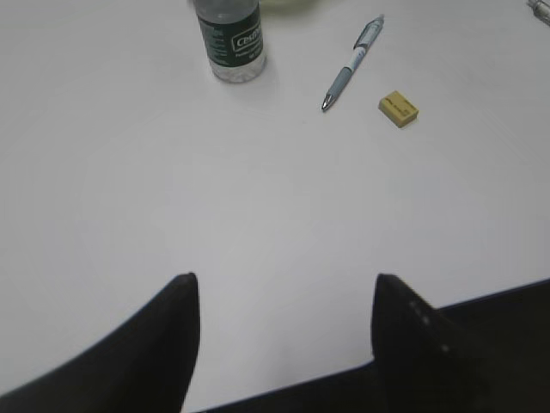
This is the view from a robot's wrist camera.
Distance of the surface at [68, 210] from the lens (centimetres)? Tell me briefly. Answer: It's roughly 37.6 centimetres from the lens.
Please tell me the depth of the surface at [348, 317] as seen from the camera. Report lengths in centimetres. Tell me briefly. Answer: It's 32.0 centimetres away.
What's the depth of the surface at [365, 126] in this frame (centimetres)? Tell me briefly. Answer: Roughly 40.5 centimetres from the viewpoint.
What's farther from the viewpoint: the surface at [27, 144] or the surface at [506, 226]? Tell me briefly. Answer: That's the surface at [27, 144].
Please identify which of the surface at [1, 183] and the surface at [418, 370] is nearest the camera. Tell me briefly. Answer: The surface at [418, 370] is closer.
